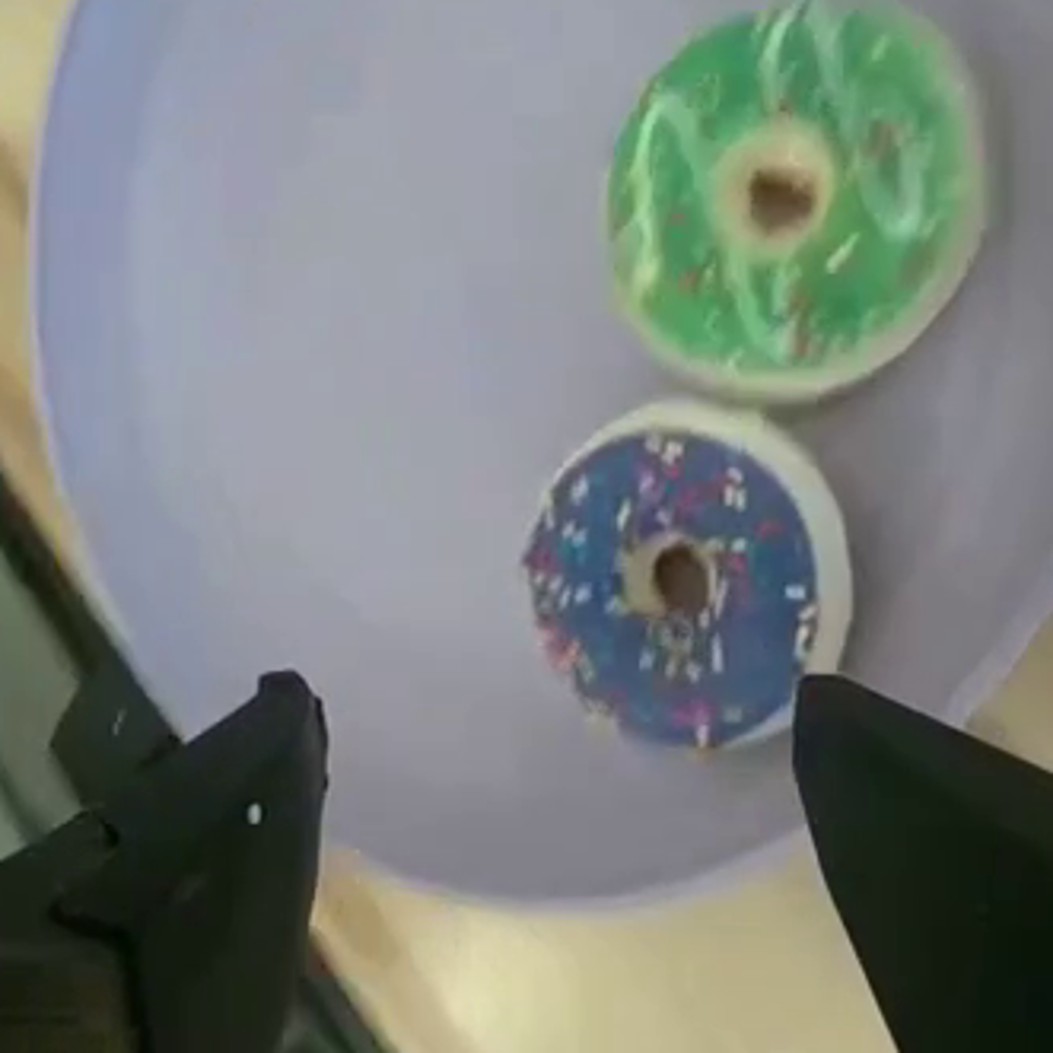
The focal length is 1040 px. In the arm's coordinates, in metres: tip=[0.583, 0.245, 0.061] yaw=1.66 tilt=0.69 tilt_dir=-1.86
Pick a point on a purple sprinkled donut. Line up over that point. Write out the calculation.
Purple sprinkled donut: pixel (672, 583)
Where the gripper would land: (727, 640)
Offset right in the image ≈ -0.009 m
Offset up in the image ≈ 0.007 m
Image right, in the arm's axes = (cos(yaw), sin(yaw)) = (cos(1.66), sin(1.66)) = (-0.089, 0.996)
Image up, in the arm's axes = (-sin(yaw), cos(yaw)) = (-0.996, -0.089)
Move = offset right × image right + offset up × image up = -0.009 × (-0.089, 0.996) + 0.007 × (-0.996, -0.089) = (-0.006, -0.010) m
Target = tip + move = (0.583, 0.245) + (-0.006, -0.010) = (0.577, 0.235) m
Length of the move = √((-0.006)² + (-0.010)²) = 0.012 m
Lined up before the move (within 0.02 m)? 0.012 < 0.02, so yes
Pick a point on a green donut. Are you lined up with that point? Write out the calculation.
Green donut: pixel (796, 192)
Where the gripper would land: (727, 640)
Offset right in the image ≈ 0.006 m
Offset up in the image ≈ 0.059 m
Image right, in the arm's axes = (cos(yaw), sin(yaw)) = (cos(1.66), sin(1.66)) = (-0.089, 0.996)
Image up, in the arm's axes = (-sin(yaw), cos(yaw)) = (-0.996, -0.089)
Move = offset right × image right + offset up × image up = 0.006 × (-0.089, 0.996) + 0.059 × (-0.996, -0.089) = (-0.059, 0.001) m
Target = tip + move = (0.583, 0.245) + (-0.059, 0.001) = (0.524, 0.246) m
Length of the move = √((-0.059)² + 0.001²) = 0.059 m
Lined up (within 0.02 m)? 0.059 ≥ 0.02, so no
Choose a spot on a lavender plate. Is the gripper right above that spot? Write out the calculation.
Lavender plate: pixel (303, 504)
Where the gripper would land: (727, 640)
Offset right in the image ≈ -0.087 m
Offset up in the image ≈ 0.013 m
Image right, in the arm's axes = (cos(yaw), sin(yaw)) = (cos(1.66), sin(1.66)) = (-0.089, 0.996)
Image up, in the arm's axes = (-sin(yaw), cos(yaw)) = (-0.996, -0.089)
Move = offset right × image right + offset up × image up = -0.087 × (-0.089, 0.996) + 0.013 × (-0.996, -0.089) = (-0.005, -0.088) m
Target = tip + move = (0.583, 0.245) + (-0.005, -0.088) = (0.578, 0.157) m
Length of the move = √((-0.005)² + (-0.088)²) = 0.088 m
Lined up (within 0.02 m)? 0.088 ≥ 0.02, so no
